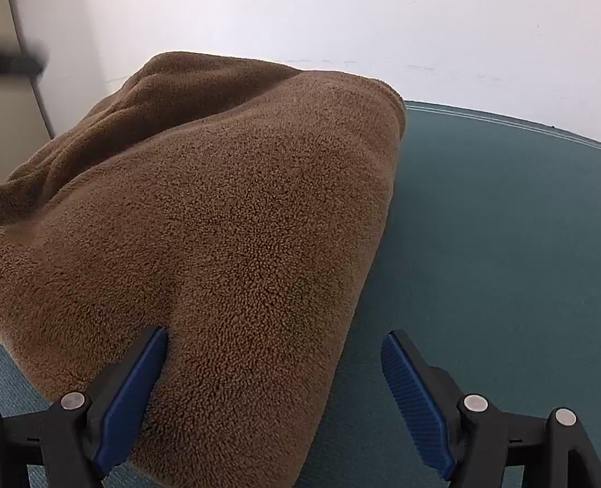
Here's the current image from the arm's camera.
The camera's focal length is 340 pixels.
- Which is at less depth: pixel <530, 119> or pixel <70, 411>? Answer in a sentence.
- The nearer to the camera, of pixel <530, 119> and pixel <70, 411>, is pixel <70, 411>.
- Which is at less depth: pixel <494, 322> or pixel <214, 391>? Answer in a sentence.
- The nearer to the camera, of pixel <494, 322> and pixel <214, 391>, is pixel <214, 391>.
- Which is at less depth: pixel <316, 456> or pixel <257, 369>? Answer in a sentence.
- The nearer to the camera, of pixel <316, 456> and pixel <257, 369>, is pixel <257, 369>.
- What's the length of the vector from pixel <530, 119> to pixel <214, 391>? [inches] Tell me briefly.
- Straight-line distance, pixel <530, 119> to pixel <214, 391>: 19.7 in.
